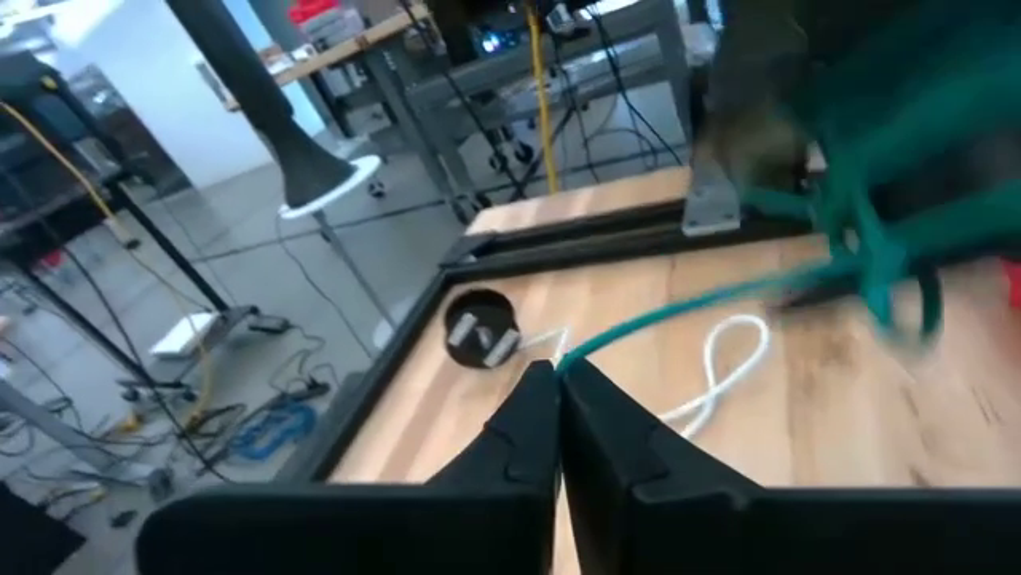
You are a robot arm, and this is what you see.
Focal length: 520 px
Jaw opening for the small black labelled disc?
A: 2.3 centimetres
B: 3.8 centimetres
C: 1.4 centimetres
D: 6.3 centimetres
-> D
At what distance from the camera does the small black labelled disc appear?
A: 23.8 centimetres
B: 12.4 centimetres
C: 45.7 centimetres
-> C
